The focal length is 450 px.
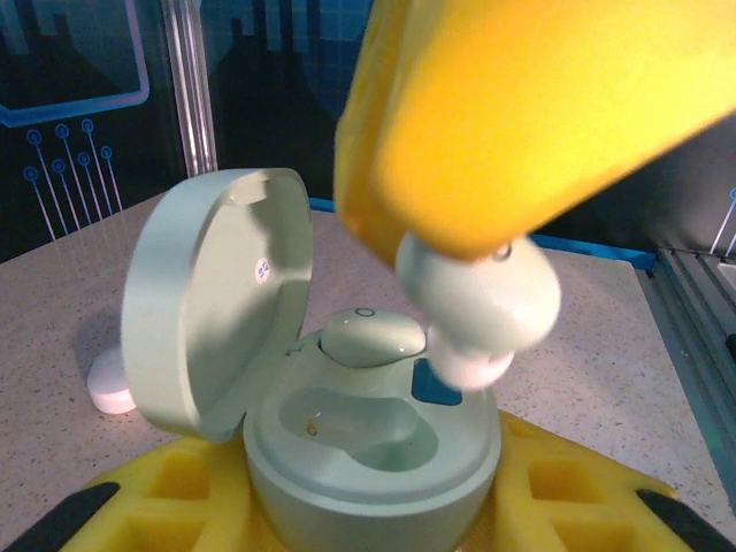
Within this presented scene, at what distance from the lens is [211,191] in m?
0.066

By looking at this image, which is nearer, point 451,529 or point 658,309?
point 451,529

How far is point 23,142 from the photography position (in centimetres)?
51.0

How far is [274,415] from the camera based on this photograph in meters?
0.073

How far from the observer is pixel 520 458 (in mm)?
73

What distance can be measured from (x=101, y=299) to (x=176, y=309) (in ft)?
1.528

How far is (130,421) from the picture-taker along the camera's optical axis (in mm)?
317

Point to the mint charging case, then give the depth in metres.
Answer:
(380, 459), 0.070 metres

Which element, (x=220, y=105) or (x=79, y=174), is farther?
(x=220, y=105)

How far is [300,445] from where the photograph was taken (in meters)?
0.068

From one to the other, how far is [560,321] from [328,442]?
16.80 inches

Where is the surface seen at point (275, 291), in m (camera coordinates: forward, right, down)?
(0.103, -0.021, 0.004)

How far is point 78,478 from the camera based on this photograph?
276mm

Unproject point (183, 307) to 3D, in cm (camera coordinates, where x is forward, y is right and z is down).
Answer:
(5.7, -2.3, 0.4)

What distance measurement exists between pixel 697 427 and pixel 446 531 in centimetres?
36.4

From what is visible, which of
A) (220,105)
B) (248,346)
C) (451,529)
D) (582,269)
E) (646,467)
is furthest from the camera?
(220,105)

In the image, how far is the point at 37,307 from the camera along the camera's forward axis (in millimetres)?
435

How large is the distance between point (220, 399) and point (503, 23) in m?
0.071
